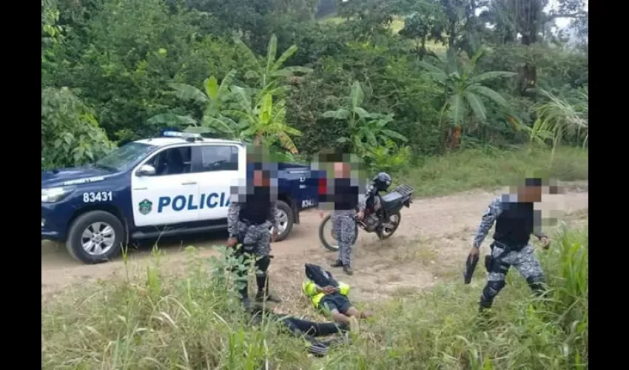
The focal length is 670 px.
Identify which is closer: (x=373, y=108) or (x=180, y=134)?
(x=180, y=134)

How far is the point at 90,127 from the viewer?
33.3ft

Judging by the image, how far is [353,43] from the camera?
15.5 meters

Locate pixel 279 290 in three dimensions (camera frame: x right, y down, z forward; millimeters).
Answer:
(-349, 1048, 6637)

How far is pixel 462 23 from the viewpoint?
16125 millimetres

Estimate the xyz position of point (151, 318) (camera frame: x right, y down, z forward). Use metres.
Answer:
(-1.09, 0.89, 4.45)

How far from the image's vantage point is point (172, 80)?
12.7 m

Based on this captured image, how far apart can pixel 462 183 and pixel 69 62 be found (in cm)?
753

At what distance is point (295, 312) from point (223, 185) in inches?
97.5

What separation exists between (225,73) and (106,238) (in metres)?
6.82

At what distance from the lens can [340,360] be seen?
4.28 m

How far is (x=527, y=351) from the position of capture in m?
3.97

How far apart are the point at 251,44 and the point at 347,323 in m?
11.9

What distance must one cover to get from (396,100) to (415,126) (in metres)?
0.76

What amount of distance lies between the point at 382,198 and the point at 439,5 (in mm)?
9927

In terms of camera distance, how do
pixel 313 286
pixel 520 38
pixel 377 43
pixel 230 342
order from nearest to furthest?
pixel 230 342 < pixel 313 286 < pixel 520 38 < pixel 377 43

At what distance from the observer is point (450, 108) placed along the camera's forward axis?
41.6ft

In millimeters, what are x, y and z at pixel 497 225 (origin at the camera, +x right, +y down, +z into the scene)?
(1321, 291, 4816)

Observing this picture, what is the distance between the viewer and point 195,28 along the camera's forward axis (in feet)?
47.3

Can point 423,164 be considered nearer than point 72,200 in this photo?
No

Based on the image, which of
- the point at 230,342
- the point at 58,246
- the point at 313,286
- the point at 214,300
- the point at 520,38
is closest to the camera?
the point at 230,342

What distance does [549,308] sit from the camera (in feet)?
14.2

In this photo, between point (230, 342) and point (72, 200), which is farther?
point (72, 200)
